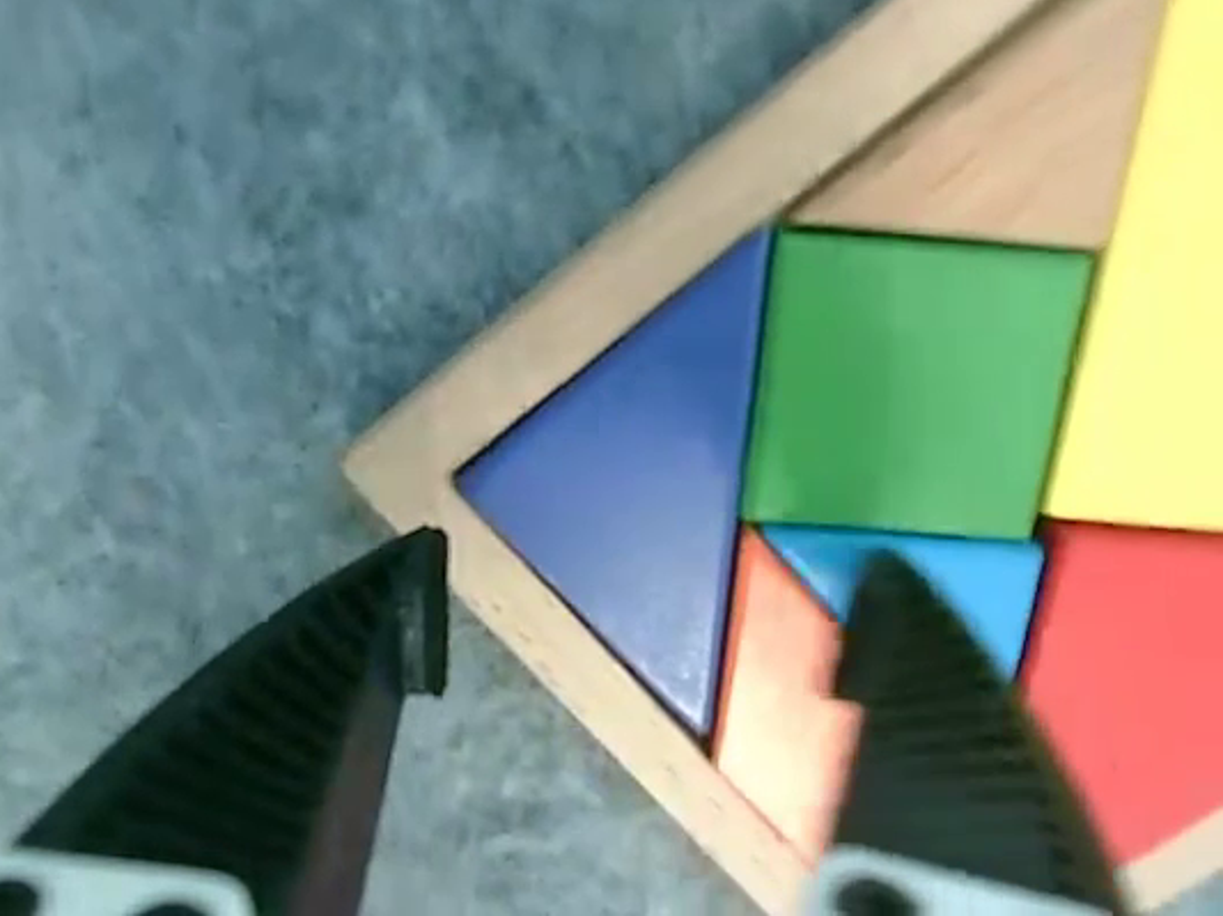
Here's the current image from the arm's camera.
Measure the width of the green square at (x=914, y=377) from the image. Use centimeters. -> 3.5
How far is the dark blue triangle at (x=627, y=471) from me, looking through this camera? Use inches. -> 4.9
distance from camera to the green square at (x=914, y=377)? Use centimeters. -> 12.0
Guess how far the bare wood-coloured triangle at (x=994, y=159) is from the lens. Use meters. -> 0.114
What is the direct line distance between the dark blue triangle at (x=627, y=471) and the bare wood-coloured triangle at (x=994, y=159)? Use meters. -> 0.054
